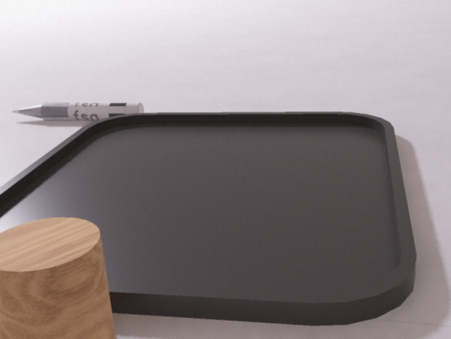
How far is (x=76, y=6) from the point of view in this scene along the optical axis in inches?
70.90

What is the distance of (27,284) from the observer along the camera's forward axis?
24.0cm

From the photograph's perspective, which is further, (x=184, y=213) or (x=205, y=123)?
(x=205, y=123)

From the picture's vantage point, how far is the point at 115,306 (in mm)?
301

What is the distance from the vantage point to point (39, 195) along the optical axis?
0.443 metres

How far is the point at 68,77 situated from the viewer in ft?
2.784

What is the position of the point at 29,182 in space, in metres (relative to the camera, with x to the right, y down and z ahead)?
(-0.147, 0.010, 0.464)

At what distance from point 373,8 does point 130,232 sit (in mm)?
1114

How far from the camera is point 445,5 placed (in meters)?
1.322

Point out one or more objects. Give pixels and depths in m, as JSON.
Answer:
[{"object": "marker", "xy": [81, 110], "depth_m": 0.625}]

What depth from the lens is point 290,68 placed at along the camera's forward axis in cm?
81.2

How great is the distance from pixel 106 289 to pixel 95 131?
12.90 inches

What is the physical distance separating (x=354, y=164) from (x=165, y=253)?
0.179 metres

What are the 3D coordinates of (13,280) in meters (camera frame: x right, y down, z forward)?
(-0.082, 0.043, 0.240)

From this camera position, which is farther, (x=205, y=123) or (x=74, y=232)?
(x=205, y=123)

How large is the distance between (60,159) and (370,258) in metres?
0.286

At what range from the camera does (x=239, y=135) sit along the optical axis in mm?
548

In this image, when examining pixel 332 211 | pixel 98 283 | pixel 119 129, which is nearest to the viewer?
pixel 98 283
